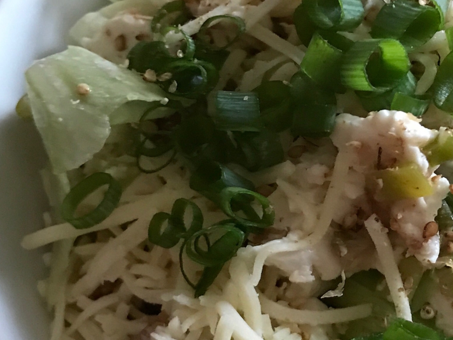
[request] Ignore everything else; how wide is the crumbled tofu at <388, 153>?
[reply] about 1.9 cm
